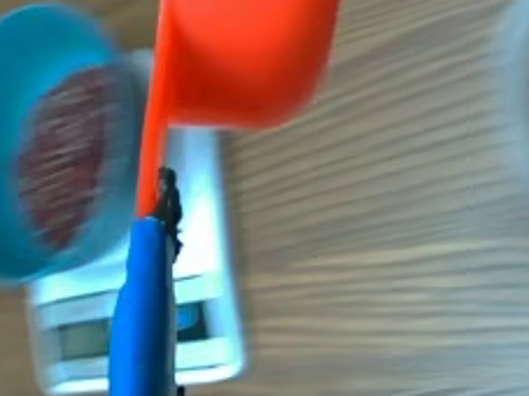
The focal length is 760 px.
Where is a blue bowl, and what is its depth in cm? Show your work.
Pixel: (40, 43)
Edges: (22, 280), (52, 2)
Span in the image = sqrt((52 - 22)^2 + (280 - 2)^2) = 280 px
True span ≈ 16.6 cm
Distance = focal length * true span / span in the image = 760 * 16.6 / 280 = 45.1 cm
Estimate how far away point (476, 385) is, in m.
0.367
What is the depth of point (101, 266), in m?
0.496
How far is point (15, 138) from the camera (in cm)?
52.6
